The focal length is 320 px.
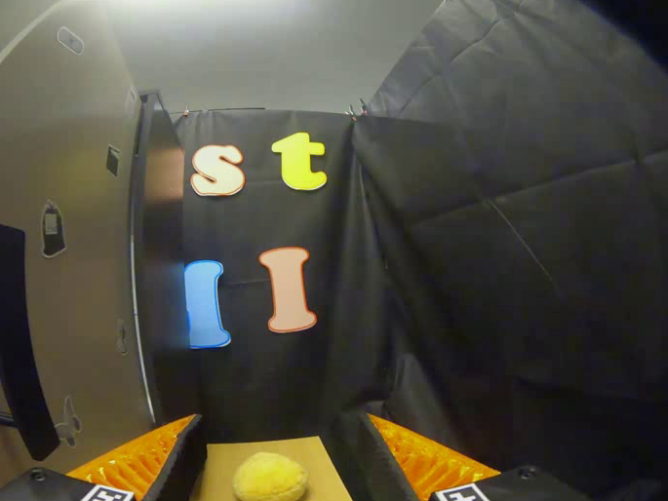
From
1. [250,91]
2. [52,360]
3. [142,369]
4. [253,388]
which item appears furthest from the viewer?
[250,91]

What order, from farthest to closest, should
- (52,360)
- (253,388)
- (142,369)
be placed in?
(253,388) → (142,369) → (52,360)

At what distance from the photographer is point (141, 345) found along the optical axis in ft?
1.033

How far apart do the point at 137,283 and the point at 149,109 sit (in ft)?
1.001

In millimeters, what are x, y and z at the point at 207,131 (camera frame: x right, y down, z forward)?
(-403, -474, 919)

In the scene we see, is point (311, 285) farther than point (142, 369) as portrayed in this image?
Yes

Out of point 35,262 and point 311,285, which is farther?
point 311,285

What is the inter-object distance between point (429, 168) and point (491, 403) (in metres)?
0.567

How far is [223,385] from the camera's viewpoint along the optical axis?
738 millimetres

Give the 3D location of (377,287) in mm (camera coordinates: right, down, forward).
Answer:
(133, 120, 913)

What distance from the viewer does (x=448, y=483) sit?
7.0 centimetres

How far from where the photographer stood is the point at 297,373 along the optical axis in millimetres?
818

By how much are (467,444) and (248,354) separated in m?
0.636

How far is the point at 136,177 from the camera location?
34.2cm

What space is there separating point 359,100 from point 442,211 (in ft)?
2.696

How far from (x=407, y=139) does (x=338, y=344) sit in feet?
2.205

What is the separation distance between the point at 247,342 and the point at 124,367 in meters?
0.559

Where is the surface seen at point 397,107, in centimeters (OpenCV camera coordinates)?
(18.8, -44.6, 76.2)

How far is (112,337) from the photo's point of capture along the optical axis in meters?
0.239

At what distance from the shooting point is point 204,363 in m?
0.731

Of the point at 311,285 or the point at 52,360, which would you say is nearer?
the point at 52,360

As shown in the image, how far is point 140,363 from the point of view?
0.306 meters

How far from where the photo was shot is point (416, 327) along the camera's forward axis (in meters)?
0.757
